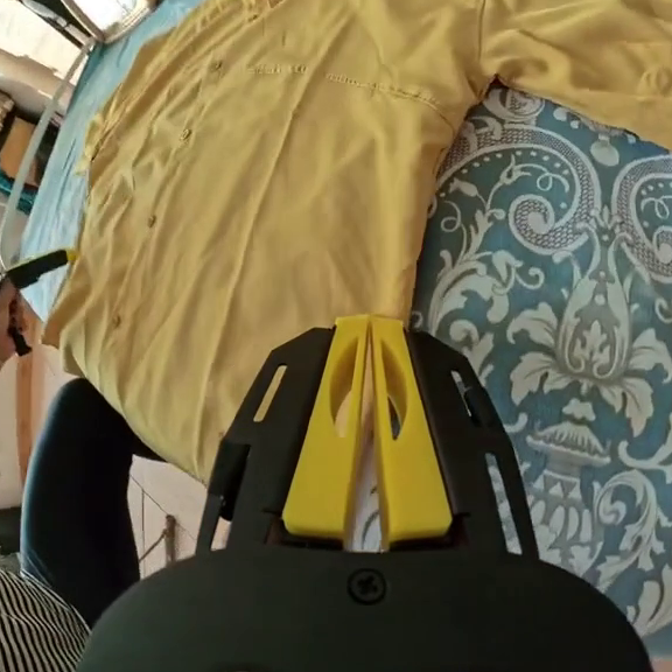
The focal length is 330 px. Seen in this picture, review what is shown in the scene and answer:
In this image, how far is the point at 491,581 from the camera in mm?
43

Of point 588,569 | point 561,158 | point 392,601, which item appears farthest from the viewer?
point 561,158

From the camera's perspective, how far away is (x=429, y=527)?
5.8cm

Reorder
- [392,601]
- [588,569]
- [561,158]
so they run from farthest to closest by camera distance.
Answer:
[561,158] → [588,569] → [392,601]

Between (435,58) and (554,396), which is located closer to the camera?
(554,396)

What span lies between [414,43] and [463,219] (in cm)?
19.6

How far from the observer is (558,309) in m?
0.18

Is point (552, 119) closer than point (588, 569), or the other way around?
point (588, 569)

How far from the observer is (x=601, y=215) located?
17.1 centimetres

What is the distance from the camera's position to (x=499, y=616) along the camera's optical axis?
38 millimetres

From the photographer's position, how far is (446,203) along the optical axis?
0.762ft

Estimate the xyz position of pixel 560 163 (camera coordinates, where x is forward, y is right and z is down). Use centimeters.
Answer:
(19.0, 16.7, -13.1)

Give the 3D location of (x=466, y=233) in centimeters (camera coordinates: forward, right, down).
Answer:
(22.2, 9.5, -7.5)

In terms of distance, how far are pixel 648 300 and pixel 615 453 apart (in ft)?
0.33

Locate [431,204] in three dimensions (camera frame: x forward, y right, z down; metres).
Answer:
(0.238, 0.074, -0.103)

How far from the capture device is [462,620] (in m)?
0.04

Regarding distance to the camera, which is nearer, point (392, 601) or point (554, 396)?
point (392, 601)

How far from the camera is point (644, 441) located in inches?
5.62

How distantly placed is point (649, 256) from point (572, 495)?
0.17 m

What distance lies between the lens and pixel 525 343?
0.630 ft

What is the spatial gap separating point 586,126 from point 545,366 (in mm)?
198

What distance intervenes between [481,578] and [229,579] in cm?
4.3

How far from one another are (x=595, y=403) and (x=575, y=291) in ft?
0.24
